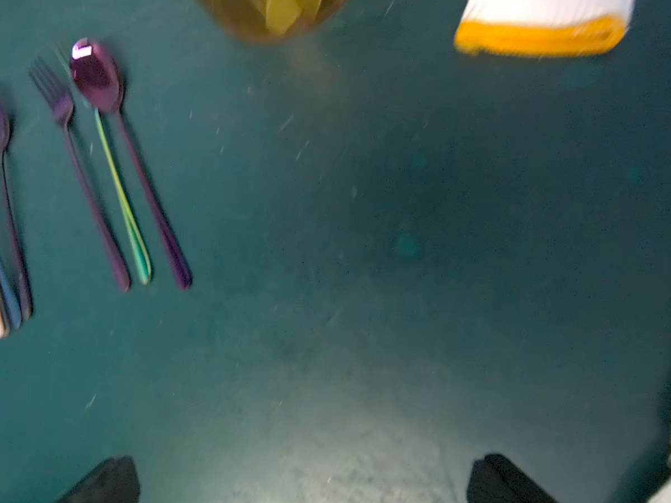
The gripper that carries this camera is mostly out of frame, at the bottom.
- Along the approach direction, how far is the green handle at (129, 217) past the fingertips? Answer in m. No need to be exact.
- 0.22 m
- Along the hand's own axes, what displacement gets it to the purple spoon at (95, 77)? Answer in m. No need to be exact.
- 0.17 m left / 0.09 m up / 0.28 m forward
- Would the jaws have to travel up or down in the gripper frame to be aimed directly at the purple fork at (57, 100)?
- up
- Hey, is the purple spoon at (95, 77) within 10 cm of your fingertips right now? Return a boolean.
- false
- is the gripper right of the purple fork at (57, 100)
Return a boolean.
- true
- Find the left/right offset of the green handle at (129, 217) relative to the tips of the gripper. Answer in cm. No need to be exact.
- 13 cm left
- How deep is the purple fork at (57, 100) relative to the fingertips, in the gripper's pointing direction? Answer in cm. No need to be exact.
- 31 cm
